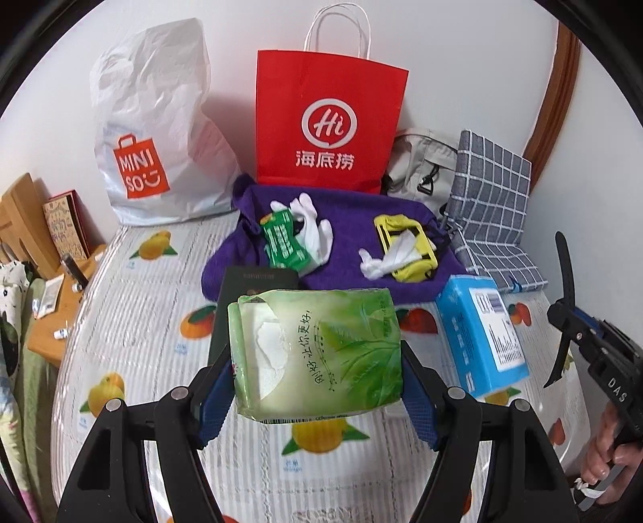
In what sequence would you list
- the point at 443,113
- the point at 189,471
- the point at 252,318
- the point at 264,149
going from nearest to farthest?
the point at 189,471 → the point at 252,318 → the point at 264,149 → the point at 443,113

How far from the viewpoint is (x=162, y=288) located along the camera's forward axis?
0.29 meters

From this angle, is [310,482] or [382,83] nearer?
[310,482]

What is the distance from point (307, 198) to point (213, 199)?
6.01 inches

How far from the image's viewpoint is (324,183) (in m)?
0.41

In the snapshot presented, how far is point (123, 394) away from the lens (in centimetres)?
19.1

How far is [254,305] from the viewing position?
0.10 m

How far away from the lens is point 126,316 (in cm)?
25.1

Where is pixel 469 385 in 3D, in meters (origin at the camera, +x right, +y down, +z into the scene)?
(0.180, 0.126, 0.235)

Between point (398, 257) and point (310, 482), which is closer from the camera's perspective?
point (310, 482)

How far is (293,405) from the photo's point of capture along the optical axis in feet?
0.29

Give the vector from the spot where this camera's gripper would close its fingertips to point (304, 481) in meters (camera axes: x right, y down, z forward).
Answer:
(-0.012, 0.155, 0.044)

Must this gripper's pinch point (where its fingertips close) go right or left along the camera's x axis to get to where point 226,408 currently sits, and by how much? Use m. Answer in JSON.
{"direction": "left", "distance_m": 0.036}

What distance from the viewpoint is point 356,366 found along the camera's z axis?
0.10 metres

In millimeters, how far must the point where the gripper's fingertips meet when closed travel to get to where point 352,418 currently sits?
146

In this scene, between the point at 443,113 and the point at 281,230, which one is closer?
the point at 281,230

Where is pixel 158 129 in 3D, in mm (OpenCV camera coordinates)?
(-199, -187, 218)

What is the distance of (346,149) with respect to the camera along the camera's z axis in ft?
1.19

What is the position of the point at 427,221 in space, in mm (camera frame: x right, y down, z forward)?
(196, -103, 403)

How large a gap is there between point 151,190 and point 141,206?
53 millimetres

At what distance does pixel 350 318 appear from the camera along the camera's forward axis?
0.10 meters

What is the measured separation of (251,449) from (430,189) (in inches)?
19.50

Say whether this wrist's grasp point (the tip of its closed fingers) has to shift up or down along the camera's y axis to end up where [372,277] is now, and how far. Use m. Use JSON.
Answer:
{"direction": "up", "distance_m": 0.037}

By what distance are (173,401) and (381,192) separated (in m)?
0.51

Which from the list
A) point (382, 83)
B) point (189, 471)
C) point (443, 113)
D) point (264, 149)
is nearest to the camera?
point (189, 471)

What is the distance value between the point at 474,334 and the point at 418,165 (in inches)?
12.88

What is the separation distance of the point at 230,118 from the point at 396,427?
1.839ft
